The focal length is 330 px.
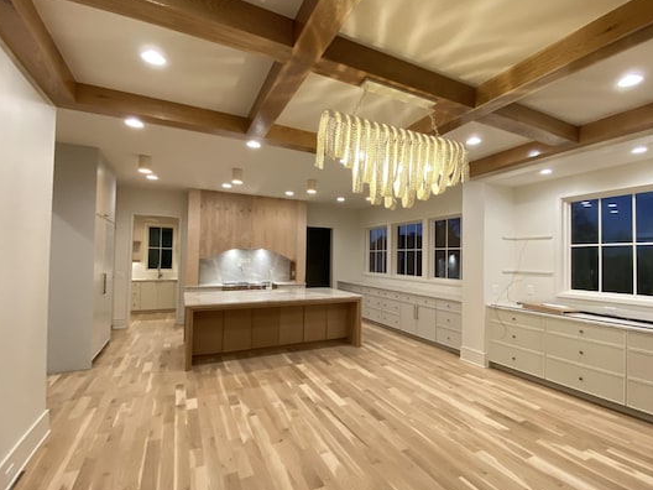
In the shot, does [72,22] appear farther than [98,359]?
No

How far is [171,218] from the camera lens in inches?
288

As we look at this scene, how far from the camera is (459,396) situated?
317 cm

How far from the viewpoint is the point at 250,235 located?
673 centimetres

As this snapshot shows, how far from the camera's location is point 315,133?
10.8 ft

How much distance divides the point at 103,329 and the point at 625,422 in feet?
19.6

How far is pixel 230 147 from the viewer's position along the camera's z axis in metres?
3.80

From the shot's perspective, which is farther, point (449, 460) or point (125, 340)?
point (125, 340)

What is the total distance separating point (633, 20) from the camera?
4.65 feet

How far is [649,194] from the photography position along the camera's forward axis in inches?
124

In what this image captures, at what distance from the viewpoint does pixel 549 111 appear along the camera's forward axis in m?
2.57

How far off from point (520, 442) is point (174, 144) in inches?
168

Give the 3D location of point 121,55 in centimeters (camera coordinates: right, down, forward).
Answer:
(-123, -116, 214)

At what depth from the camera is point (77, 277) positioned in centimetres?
396

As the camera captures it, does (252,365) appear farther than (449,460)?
Yes

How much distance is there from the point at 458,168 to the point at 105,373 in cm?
427

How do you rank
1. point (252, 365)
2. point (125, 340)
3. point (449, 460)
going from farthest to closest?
point (125, 340) > point (252, 365) > point (449, 460)

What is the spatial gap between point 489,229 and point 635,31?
9.53 ft

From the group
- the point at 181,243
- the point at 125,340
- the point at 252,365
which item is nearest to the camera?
the point at 252,365

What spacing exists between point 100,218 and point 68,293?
38.1 inches

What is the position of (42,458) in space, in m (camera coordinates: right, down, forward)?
(-1.85, 1.40, 2.31)

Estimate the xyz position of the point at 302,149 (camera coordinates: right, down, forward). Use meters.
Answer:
(-0.22, -0.95, 3.32)

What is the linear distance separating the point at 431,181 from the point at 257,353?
356 cm
